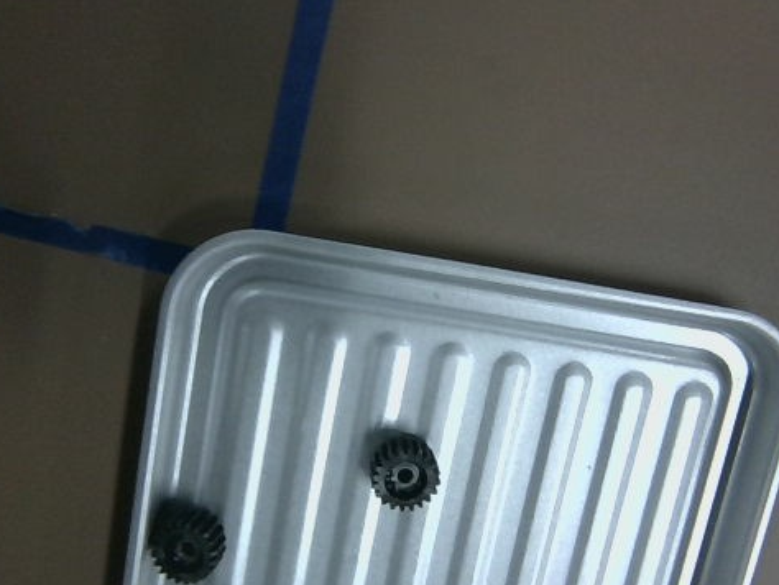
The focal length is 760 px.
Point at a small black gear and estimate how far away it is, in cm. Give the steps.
Location: (403, 469)
Edge pixels: (405, 434), (405, 508)
Size in pixels = 508 - 434 = 74 px
True size ~ 2.3 cm
Depth = focal length * true size / size in pixels = 760 * 2.3 / 74 = 23.6 cm
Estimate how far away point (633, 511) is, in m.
0.254
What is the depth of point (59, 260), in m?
0.234
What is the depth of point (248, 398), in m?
0.241
